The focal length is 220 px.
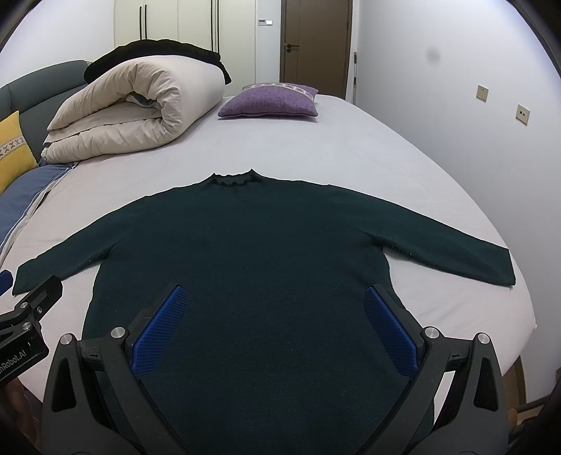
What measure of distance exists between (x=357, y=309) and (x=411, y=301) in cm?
10.5

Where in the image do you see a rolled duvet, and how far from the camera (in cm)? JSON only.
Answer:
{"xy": [133, 112], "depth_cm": 62.2}

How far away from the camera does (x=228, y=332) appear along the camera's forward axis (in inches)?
8.49

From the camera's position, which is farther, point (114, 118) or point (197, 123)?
point (197, 123)

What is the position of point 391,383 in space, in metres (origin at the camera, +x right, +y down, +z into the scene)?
(0.125, 0.172, 0.163)

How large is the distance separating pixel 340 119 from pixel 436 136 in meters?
0.986

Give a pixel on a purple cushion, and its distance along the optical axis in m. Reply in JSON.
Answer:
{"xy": [270, 101], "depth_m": 0.829}

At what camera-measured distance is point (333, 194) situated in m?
0.411

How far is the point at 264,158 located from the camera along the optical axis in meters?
0.584

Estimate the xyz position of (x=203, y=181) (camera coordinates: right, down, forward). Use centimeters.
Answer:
(-16.2, -9.8, 45.8)

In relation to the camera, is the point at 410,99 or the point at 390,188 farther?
the point at 410,99

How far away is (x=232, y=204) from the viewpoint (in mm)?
390

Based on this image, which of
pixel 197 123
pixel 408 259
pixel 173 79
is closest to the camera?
pixel 408 259

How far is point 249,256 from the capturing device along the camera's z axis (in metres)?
0.299

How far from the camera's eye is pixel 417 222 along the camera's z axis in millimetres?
366

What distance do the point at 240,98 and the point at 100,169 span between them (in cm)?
67.9

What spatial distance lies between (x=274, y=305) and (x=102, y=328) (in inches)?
9.17

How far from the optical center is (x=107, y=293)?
23.1 centimetres

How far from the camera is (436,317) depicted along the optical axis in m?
0.235
